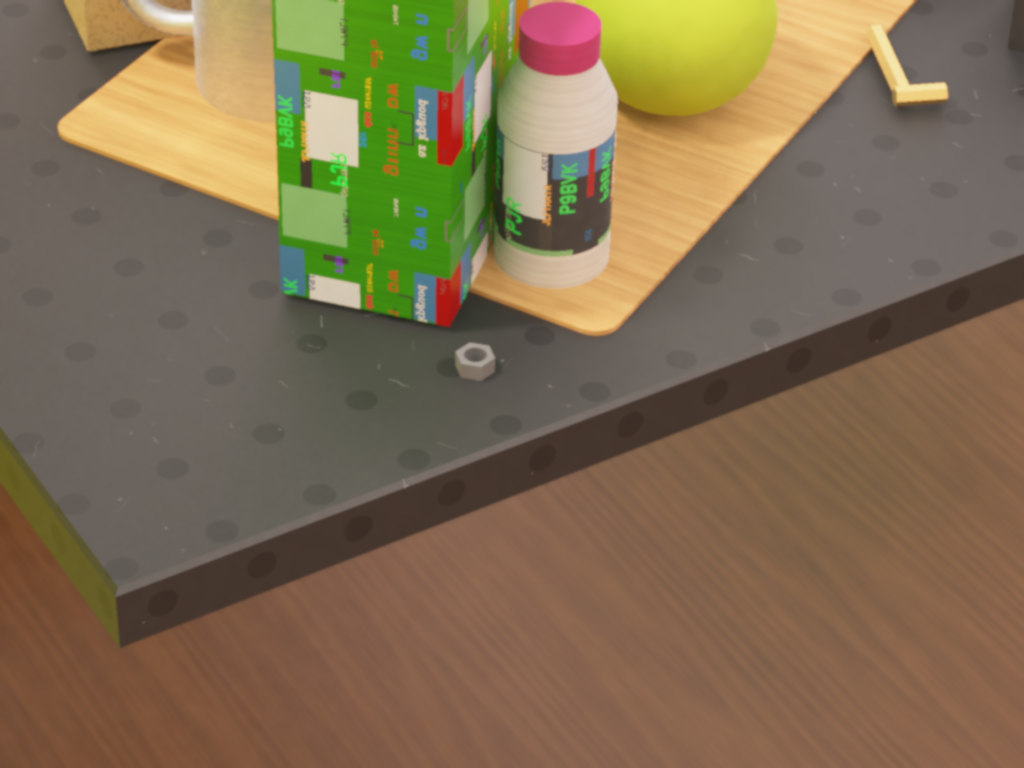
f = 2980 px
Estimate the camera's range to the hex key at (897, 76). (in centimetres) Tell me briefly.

The depth is 123.7 cm.

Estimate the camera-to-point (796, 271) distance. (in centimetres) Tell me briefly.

Estimated at 114.6 cm.

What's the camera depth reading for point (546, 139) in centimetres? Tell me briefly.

About 108.8 cm from the camera.

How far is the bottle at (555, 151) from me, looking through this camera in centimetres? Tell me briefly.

Close to 109.1 cm.

